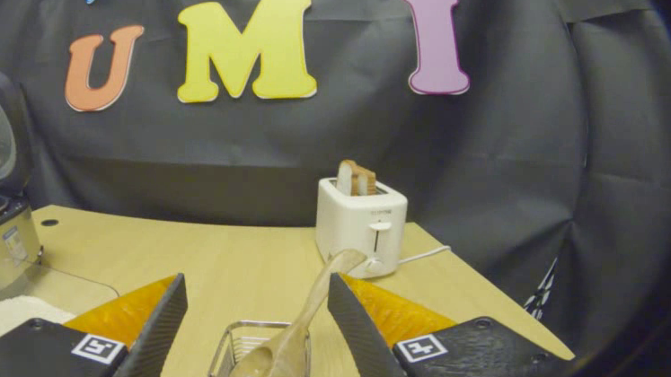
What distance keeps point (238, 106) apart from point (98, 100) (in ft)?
1.521

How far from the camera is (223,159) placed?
0.650m

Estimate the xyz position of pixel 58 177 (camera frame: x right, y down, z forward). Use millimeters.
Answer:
(-914, -31, 669)

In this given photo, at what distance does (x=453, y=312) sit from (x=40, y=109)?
129.3cm

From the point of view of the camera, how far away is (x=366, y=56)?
0.578 m

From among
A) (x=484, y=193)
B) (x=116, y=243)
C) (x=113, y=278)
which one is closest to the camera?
(x=113, y=278)

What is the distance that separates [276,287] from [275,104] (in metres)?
0.434

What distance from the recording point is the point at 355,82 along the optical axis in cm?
59.6

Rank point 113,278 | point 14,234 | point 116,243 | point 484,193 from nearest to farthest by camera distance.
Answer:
point 14,234 → point 113,278 → point 116,243 → point 484,193

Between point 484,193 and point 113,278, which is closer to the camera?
point 113,278

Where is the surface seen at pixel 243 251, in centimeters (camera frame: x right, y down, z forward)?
(-17.9, 14.7, 56.7)

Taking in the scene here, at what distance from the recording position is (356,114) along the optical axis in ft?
2.023

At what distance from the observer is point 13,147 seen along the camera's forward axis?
23.8cm

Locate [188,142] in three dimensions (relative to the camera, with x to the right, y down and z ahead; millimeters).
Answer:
(-352, -129, 644)

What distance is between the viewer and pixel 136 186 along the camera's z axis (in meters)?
0.666

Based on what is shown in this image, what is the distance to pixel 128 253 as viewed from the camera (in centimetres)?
47.5

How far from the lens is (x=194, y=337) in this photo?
0.978ft

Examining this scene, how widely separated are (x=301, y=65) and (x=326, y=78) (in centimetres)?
6.6

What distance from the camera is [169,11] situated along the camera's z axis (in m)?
0.593

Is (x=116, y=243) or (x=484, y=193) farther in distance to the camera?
(x=484, y=193)

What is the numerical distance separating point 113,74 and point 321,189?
2.317 feet

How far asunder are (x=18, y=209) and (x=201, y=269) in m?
0.348

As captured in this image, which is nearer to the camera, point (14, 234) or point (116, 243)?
point (14, 234)
